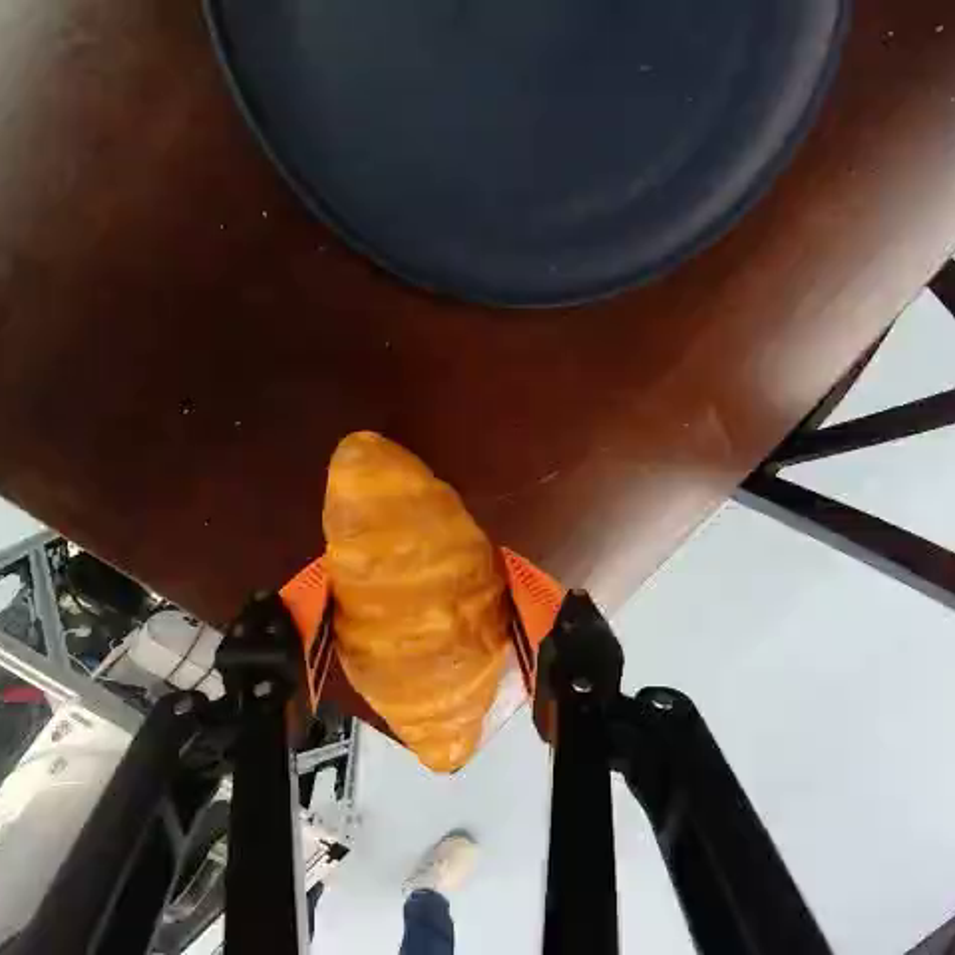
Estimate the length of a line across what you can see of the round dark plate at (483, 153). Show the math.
Physical size: about 21.8 cm
Edge pixels: (269, 153), (790, 153)
Apparent size = 790 - 269 = 521 px
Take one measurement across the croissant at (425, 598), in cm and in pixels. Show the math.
Physical size: about 5.6 cm
Edge pixels: (336, 609), (504, 590)
Apparent size = sqrt((504 - 336)^2 + (609 - 590)^2) = 169 px
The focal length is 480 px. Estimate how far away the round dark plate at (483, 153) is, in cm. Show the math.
Depth = focal length * physical size / apparent size = 480 * 21.8 / 521 = 20.1 cm
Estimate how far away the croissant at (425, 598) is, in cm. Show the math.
Depth = focal length * physical size / apparent size = 480 * 5.6 / 169 = 15.9 cm
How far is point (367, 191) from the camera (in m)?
0.202
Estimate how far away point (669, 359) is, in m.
0.232
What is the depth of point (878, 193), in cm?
21.4
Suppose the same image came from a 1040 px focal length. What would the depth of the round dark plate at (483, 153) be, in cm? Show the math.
Depth = focal length * physical size / apparent size = 1040 * 21.8 / 521 = 43.5 cm
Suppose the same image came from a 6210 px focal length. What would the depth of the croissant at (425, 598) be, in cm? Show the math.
Depth = focal length * physical size / apparent size = 6210 * 5.6 / 169 = 205.8 cm
